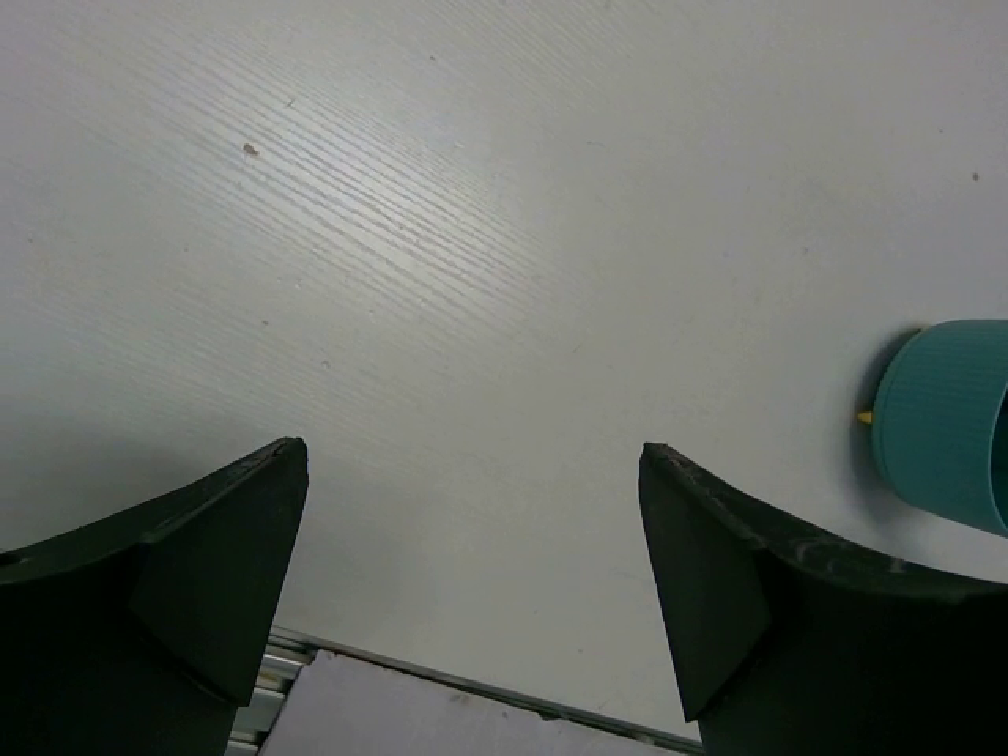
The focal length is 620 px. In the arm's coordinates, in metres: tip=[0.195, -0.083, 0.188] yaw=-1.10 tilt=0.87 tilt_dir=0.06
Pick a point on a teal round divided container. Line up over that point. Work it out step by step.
Teal round divided container: pixel (939, 410)
Where the gripper would land: (332, 381)
Offset right in the image: about 0.371 m
Offset up in the image: about -0.026 m
Image right, in the arm's axes = (cos(yaw), sin(yaw)) = (cos(-1.10), sin(-1.10)) = (0.454, -0.891)
Image up, in the arm's axes = (-sin(yaw), cos(yaw)) = (0.891, 0.454)
Move = offset right * image right + offset up * image up = 0.371 * (0.454, -0.891) + (-0.026) * (0.891, 0.454) = (0.145, -0.342) m
Target = tip + move = (0.195, -0.083) + (0.145, -0.342) = (0.340, -0.425) m
Length of the move = sqrt(0.145^2 + (-0.342)^2) = 0.371 m
Lined up to begin with (within 0.02 m)? 0.371 >= 0.02, so no
